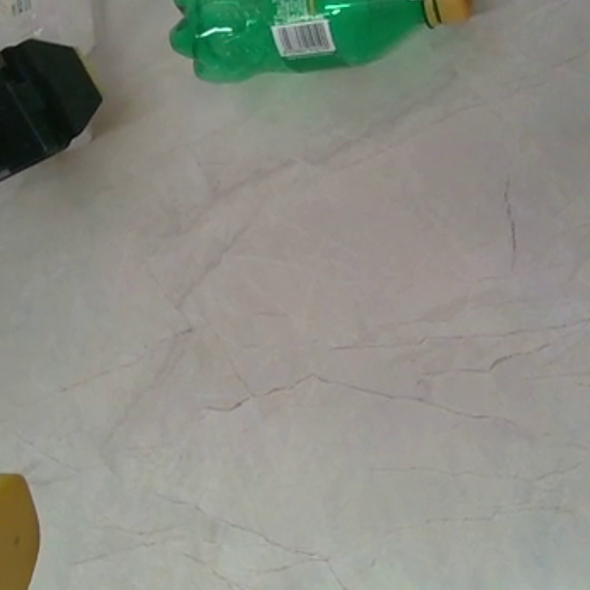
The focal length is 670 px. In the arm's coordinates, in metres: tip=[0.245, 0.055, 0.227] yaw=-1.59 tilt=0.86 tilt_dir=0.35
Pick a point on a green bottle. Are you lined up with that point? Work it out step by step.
Green bottle: pixel (312, 9)
Where the gripper would land if it went straight down: (548, 487)
Gap right in the image ≈ -0.080 m
Gap up in the image ≈ 0.223 m
Image right, in the arm's axes = (cos(yaw), sin(yaw)) = (cos(-1.59), sin(-1.59)) = (-0.019, -1.000)
Image up, in the arm's axes = (-sin(yaw), cos(yaw)) = (1.000, -0.019)
Move = gap right × image right + gap up × image up = -0.080 × (-0.019, -1.000) + 0.223 × (1.000, -0.019) = (0.225, 0.076) m
New position = tip + move = (0.245, 0.055) + (0.225, 0.076) = (0.470, 0.131) m
Length of the move = √(0.225² + 0.076²) = 0.237 m
Lined up (within 0.02 m)? 0.237 ≥ 0.02, so no
